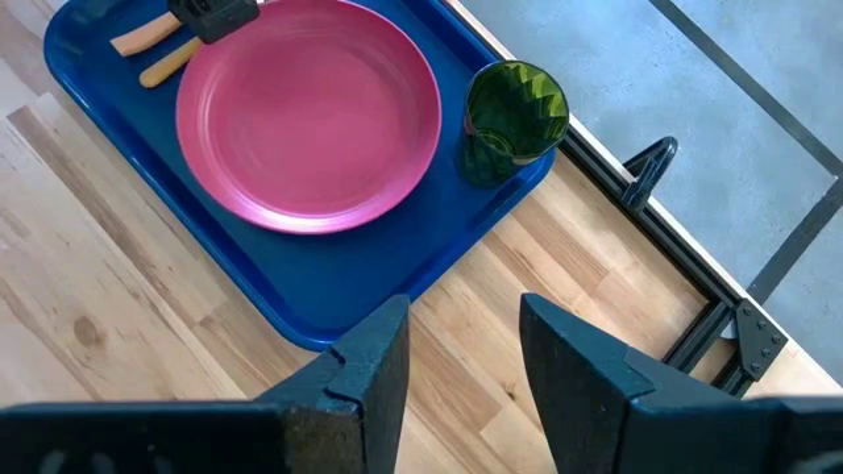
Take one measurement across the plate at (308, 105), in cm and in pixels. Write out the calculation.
True size ≈ 25.1 cm
Opposite edges: (177, 117), (440, 117)
Size in pixels = 440 − 177 = 263 px
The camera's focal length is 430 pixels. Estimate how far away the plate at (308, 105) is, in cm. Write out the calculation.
Distance = focal length × true size ÷ size in pixels = 430 × 25.1 ÷ 263 = 41.0 cm
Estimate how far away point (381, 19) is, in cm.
44.0
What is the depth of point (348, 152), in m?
0.44
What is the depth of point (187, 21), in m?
0.34
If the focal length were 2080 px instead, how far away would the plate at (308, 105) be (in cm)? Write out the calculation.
Distance = focal length × true size ÷ size in pixels = 2080 × 25.1 ÷ 263 = 198.5 cm
